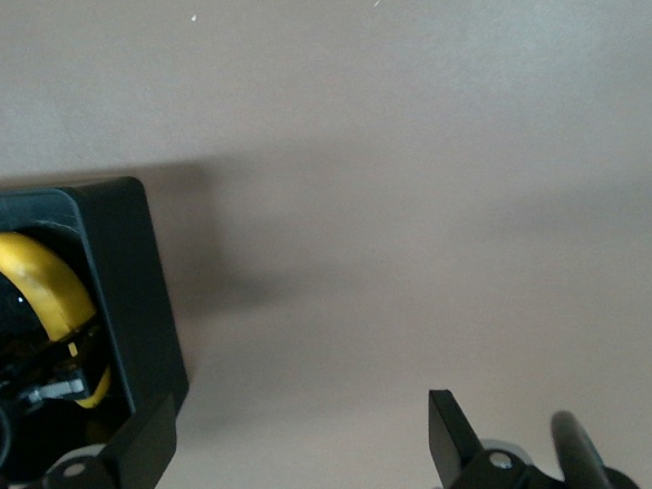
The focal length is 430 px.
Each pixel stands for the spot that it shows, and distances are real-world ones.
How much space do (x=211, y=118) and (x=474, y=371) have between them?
319 millimetres

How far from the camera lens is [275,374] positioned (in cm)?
41.5

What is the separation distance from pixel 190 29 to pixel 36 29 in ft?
0.406

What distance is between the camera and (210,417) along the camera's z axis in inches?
17.25

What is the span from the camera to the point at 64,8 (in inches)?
12.93

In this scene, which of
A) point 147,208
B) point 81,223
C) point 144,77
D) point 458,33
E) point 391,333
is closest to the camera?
point 81,223

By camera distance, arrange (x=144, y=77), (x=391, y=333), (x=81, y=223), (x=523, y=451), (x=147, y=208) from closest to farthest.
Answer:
(x=81, y=223) < (x=144, y=77) < (x=147, y=208) < (x=391, y=333) < (x=523, y=451)

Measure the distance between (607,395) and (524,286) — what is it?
0.138 m

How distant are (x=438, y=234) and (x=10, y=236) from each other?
35.1cm

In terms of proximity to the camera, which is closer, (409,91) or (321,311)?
(409,91)

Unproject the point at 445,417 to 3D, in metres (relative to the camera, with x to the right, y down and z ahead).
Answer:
(0.035, 0.051, 0.127)

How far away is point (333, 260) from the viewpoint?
372mm

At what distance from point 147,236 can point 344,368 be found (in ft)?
0.695

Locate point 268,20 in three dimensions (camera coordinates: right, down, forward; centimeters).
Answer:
(-4.3, -16.7, 31.8)

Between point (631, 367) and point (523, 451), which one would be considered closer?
point (631, 367)

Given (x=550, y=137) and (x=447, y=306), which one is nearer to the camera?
(x=550, y=137)

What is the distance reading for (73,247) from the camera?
14.75 inches

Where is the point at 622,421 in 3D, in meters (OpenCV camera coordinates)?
(0.276, 0.165, 0.396)

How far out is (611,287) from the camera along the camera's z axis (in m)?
0.358

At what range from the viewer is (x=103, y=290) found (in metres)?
0.283

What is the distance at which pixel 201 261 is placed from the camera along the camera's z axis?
38.4 centimetres

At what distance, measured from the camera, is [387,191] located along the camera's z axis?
350mm

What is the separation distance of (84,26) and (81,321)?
0.775 feet
